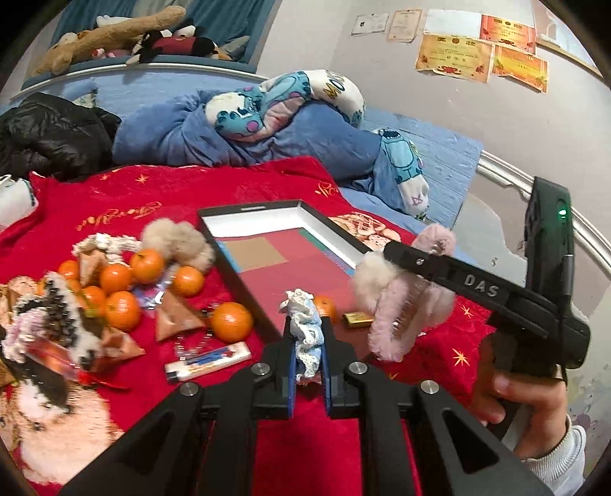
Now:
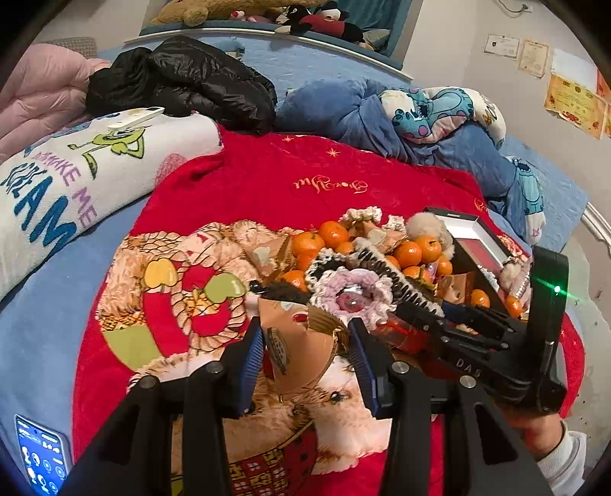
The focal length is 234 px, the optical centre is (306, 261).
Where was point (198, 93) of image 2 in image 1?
[36, 152]
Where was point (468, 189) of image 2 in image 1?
[311, 175]
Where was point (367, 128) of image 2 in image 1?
[187, 142]
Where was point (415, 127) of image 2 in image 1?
[243, 125]
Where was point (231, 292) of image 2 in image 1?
out of view
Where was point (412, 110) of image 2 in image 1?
[241, 107]
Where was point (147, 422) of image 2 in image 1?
on the gripper
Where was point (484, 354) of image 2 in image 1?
moved
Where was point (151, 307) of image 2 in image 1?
out of view
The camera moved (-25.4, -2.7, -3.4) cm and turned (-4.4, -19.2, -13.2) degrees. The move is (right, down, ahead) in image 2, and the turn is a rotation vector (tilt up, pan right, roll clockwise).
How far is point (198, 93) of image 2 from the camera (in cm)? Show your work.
Same point in image 1: (36, 152)
Lens distortion: too large to triangulate
Depth ≈ 45.5 cm
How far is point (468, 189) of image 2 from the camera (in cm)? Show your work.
Same point in image 1: (311, 175)
Lens distortion: too large to triangulate
Depth ≈ 61.3 cm
